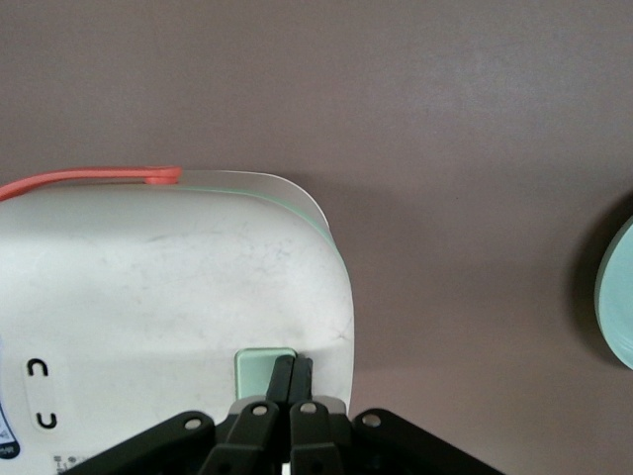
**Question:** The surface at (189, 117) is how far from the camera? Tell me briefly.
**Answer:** The surface at (189, 117) has a depth from the camera of 30.5 cm.

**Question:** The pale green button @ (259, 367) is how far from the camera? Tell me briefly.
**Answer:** The pale green button @ (259, 367) has a depth from the camera of 15.5 cm.

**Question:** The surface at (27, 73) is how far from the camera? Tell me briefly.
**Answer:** The surface at (27, 73) has a depth from the camera of 29.4 cm.

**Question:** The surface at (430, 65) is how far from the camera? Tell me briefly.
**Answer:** The surface at (430, 65) has a depth from the camera of 30.2 cm.

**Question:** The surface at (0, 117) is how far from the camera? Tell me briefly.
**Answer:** The surface at (0, 117) has a depth from the camera of 30.1 cm.

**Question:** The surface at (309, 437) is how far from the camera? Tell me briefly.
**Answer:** The surface at (309, 437) has a depth from the camera of 9.4 cm.

